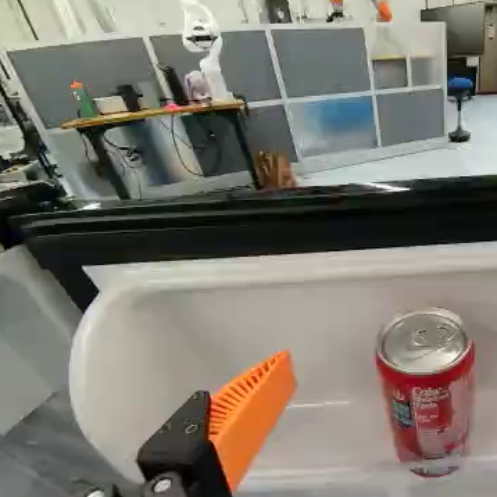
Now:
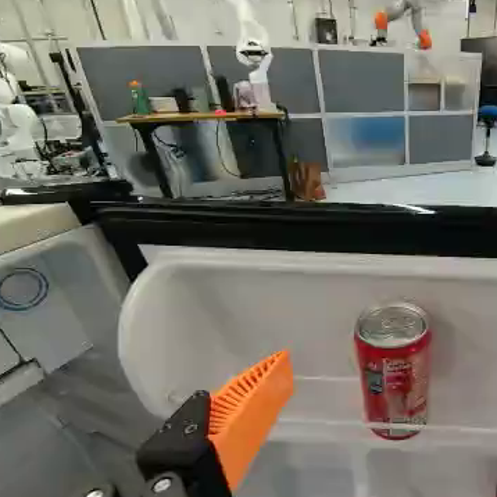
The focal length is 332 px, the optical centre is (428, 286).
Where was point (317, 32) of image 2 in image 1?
[268, 12]
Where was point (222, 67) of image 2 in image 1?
[169, 58]
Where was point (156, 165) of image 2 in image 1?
[110, 172]
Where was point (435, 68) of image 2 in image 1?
[398, 42]
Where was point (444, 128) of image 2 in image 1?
[414, 105]
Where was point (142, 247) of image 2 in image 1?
[89, 270]
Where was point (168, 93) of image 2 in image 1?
[114, 92]
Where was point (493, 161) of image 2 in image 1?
[467, 136]
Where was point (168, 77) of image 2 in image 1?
[112, 74]
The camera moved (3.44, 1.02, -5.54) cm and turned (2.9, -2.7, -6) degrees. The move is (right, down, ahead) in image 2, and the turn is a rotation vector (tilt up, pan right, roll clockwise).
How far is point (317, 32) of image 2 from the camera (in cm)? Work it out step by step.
Same point in image 1: (268, 12)
Lens distortion: small
With the camera's turn undone = (268, 12) rotated by (-2.9, 2.7, 6) degrees = (319, 31)
Disparity in x = 319 - 317 = 2 px, too small to triangulate
Estimated depth ≈ 301.1 cm
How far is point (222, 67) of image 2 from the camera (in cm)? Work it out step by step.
Same point in image 1: (169, 58)
Lens distortion: too large to triangulate
Estimated depth ≈ 263.9 cm
